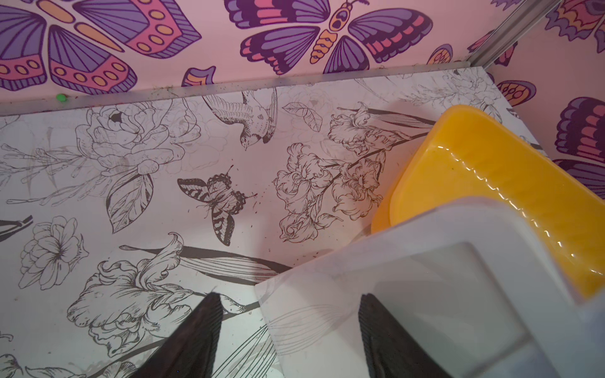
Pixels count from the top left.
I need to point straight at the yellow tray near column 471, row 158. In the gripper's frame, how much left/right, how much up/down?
Go 27.9 cm to the right and 2.6 cm down.
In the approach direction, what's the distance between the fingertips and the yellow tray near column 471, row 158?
24.9 cm from the fingertips.
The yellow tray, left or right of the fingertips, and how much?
Estimate: 27.9 cm to the right.
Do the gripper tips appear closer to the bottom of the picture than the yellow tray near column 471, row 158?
Yes.
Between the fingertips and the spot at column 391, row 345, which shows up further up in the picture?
In the picture, the fingertips appear further up.
